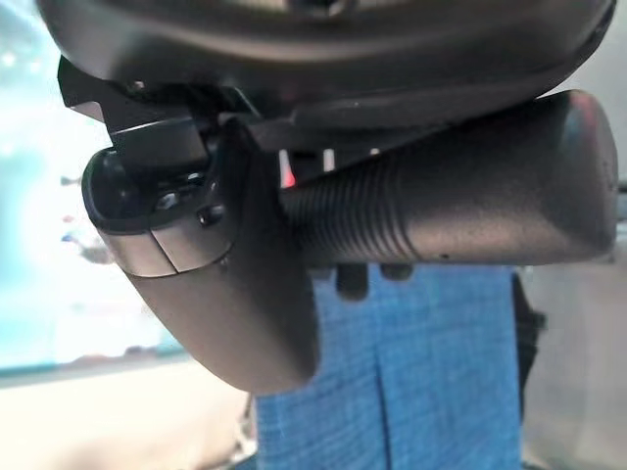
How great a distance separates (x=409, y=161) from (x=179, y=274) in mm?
58

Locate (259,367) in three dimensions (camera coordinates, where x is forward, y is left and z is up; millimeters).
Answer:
(92, 17, -38)

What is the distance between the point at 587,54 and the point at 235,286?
0.08 meters

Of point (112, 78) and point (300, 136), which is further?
point (300, 136)

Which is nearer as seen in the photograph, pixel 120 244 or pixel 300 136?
pixel 120 244

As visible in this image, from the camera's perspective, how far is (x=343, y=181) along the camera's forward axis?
0.271ft

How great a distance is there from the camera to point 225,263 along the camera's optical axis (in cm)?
6.4

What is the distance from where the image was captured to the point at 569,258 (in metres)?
0.06

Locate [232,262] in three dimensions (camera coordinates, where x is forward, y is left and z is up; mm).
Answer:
(65, 18, -4)

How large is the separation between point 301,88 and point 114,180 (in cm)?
4.2

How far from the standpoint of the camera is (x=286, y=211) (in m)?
0.09

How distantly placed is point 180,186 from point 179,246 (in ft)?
0.04

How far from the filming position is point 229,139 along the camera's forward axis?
0.06m

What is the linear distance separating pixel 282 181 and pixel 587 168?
0.254ft

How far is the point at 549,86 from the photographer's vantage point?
5.3 cm

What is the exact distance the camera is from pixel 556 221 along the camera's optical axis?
0.06 meters

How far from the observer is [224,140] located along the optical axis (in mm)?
63

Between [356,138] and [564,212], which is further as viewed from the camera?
[356,138]

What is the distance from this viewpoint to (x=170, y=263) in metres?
0.06

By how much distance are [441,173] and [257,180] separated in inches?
1.64

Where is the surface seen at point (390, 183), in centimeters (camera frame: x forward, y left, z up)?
(7.3, -1.9, 1.5)
